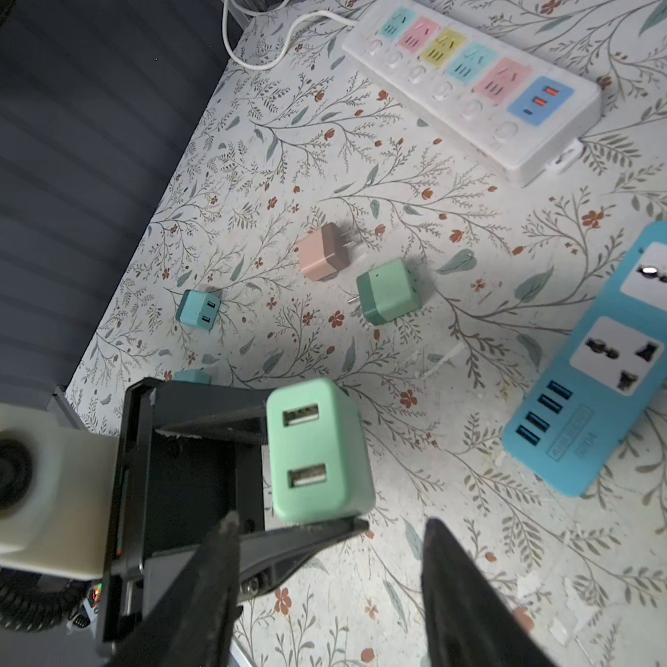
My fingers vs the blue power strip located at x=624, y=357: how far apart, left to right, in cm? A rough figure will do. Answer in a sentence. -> The lateral move that lines the hand up with the blue power strip located at x=624, y=357 is 17cm right.
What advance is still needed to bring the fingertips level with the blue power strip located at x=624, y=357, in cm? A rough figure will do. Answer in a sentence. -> Along the gripper's pointing direction, the blue power strip located at x=624, y=357 lies ahead of the fingertips by 12cm.
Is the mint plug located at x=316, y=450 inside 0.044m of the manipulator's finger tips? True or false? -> True
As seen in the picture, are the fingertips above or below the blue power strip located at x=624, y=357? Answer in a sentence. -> The fingertips appear below the blue power strip located at x=624, y=357 in the picture.
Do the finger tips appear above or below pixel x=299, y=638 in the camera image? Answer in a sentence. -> In the camera image, the finger tips are above pixel x=299, y=638.
